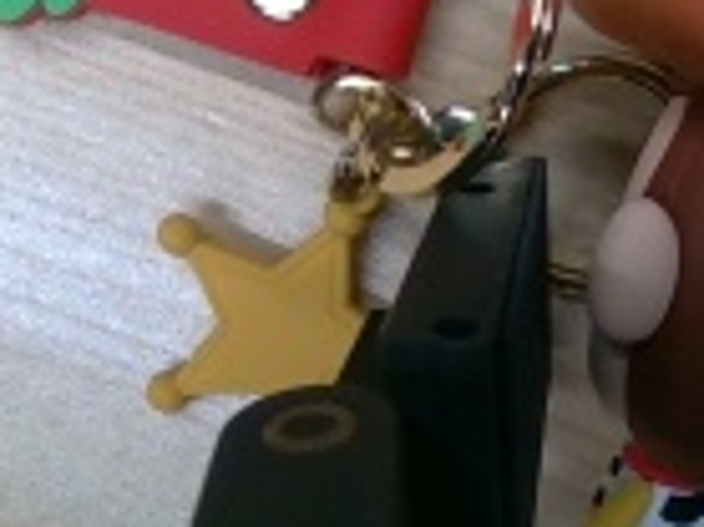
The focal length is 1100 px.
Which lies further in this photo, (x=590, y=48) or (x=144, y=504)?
(x=144, y=504)

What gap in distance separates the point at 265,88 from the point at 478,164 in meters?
0.025

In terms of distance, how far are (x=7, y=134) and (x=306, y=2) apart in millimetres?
34

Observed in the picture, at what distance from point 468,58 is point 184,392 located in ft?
0.147

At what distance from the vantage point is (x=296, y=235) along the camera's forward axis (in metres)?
0.116

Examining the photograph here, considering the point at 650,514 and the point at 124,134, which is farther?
the point at 124,134

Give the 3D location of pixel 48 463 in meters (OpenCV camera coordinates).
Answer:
(-0.030, 0.020, 0.125)

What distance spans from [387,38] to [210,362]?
3.8cm

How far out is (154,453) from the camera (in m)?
0.123

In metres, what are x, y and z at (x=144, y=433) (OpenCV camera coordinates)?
(-0.020, 0.017, 0.123)

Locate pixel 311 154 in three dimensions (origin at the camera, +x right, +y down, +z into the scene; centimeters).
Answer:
(-0.4, -1.1, 11.4)

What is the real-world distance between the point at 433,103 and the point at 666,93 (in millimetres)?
27

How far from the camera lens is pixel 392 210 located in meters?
0.113

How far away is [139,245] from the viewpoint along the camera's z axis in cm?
11.9

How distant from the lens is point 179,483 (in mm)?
123

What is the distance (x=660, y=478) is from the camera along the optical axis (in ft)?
0.287

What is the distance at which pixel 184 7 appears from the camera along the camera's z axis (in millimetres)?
109

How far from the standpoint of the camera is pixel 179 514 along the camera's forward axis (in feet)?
0.404

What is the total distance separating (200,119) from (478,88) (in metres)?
0.028

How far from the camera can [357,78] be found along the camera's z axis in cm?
10.9

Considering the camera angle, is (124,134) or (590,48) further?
(124,134)
